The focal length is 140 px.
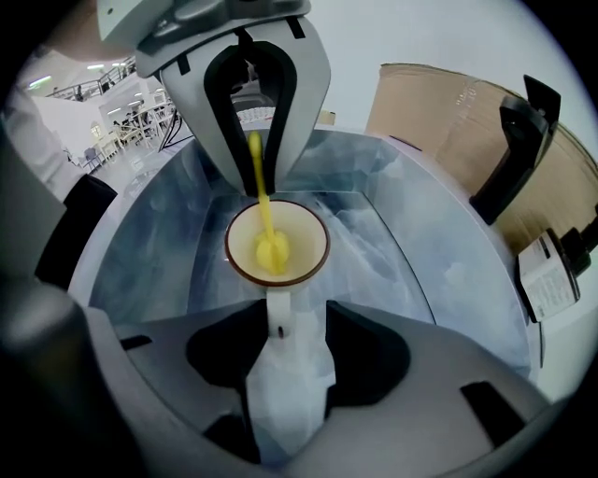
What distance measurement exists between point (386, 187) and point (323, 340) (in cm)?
28.3

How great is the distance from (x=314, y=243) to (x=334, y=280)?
111 millimetres

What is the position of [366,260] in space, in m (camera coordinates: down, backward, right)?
(0.042, -0.214, 0.111)

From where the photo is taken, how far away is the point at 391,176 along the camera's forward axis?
0.752ft

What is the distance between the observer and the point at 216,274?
0.567 feet

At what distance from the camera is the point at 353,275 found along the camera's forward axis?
196mm

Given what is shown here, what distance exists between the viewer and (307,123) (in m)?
0.071

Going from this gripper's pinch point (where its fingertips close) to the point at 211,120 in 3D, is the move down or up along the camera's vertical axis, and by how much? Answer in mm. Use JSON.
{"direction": "up", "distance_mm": 118}

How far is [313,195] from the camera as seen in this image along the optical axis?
29.9 centimetres

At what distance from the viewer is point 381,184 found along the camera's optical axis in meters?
0.259

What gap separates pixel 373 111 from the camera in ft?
1.173

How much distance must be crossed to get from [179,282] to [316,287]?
0.172 meters

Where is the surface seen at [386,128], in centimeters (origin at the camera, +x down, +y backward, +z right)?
(-32.6, -32.8, 26.8)

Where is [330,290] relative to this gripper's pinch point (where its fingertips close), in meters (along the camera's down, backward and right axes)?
(0.022, -0.073, 0.050)

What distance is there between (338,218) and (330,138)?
0.148 meters

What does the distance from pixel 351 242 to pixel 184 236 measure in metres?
0.255

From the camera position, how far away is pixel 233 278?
174 mm

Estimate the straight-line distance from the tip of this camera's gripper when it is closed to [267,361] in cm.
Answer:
8.9

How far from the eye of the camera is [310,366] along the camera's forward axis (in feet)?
0.397

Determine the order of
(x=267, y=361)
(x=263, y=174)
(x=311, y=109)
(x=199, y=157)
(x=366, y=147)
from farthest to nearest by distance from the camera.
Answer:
1. (x=366, y=147)
2. (x=199, y=157)
3. (x=267, y=361)
4. (x=263, y=174)
5. (x=311, y=109)

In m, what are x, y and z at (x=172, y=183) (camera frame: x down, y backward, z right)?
(-0.063, -0.133, -0.154)

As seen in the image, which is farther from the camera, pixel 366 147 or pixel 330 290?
pixel 366 147

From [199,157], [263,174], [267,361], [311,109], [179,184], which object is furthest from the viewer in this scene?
[199,157]

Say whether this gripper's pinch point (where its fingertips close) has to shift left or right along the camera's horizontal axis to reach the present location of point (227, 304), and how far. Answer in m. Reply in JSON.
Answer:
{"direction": "left", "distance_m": 0.080}

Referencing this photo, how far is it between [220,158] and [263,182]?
0.104 feet

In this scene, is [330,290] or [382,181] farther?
[382,181]

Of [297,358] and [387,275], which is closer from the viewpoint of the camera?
[297,358]
